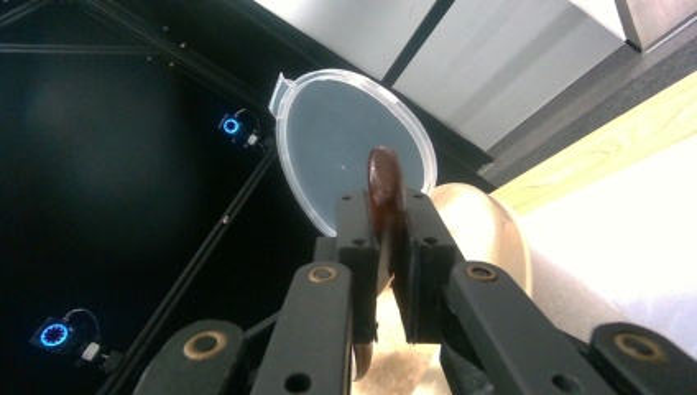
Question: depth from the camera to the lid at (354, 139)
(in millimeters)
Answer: 251 millimetres

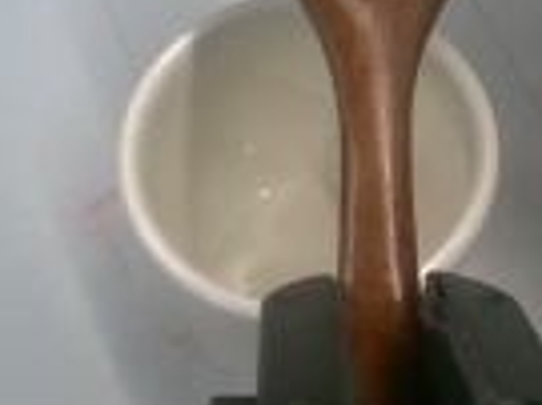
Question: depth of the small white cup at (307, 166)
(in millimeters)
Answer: 202 millimetres

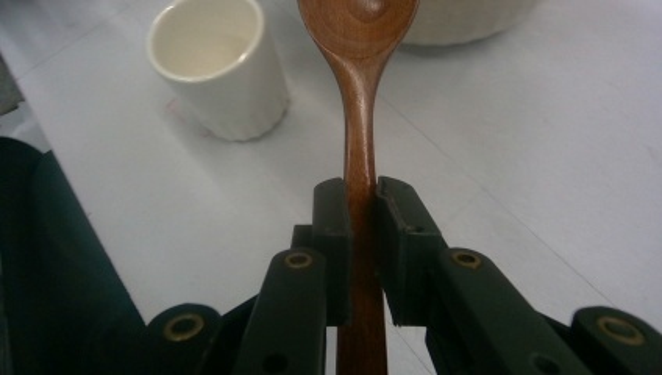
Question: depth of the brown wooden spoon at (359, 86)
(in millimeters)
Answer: 102 millimetres

